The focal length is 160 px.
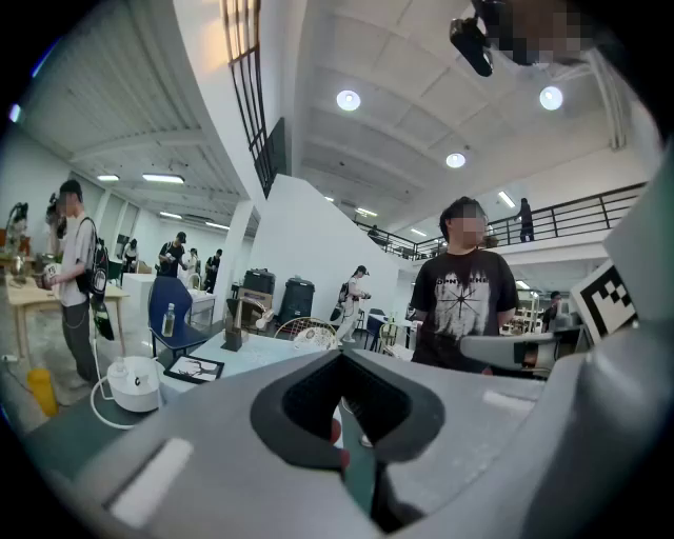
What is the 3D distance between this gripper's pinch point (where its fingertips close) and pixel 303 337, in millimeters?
1376

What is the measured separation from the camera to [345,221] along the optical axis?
4.11 metres

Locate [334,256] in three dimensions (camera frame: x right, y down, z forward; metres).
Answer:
(-0.097, -0.367, 3.983)

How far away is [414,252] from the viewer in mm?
6106

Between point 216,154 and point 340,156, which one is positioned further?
point 340,156

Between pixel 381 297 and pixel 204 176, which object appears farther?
pixel 381 297

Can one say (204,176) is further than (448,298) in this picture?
Yes

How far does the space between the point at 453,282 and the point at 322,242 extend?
3.47 metres

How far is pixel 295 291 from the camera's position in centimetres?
292.1

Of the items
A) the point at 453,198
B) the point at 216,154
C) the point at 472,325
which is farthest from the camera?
the point at 453,198

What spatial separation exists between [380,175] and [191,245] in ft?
25.56

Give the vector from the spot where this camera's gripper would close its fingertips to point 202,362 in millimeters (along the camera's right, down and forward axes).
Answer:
(-542, 309, 352)

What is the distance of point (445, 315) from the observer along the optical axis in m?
0.64

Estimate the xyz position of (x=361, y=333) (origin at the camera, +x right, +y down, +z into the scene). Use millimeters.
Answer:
(623, 1656, 4033)

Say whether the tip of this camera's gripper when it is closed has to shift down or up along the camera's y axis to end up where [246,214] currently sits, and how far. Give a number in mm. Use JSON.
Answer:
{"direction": "up", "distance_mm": 1134}

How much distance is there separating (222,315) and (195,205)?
405.3cm

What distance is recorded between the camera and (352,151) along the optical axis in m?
4.96

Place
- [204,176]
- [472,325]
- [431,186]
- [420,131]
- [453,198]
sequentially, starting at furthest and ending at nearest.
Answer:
[431,186] > [453,198] > [420,131] > [204,176] > [472,325]

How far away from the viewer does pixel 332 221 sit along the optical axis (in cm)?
400.5

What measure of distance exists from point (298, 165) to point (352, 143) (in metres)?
2.33

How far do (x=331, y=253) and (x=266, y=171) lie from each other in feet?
8.75

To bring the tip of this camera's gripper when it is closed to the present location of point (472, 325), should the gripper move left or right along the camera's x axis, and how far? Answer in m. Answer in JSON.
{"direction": "right", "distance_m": 0.573}

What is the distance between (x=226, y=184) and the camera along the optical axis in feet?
8.80

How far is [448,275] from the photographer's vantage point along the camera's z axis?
694mm

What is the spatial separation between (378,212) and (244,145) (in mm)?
7166

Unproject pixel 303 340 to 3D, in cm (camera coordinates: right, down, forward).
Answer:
(-30.2, 61.3, 131.6)

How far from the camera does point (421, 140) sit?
3734mm
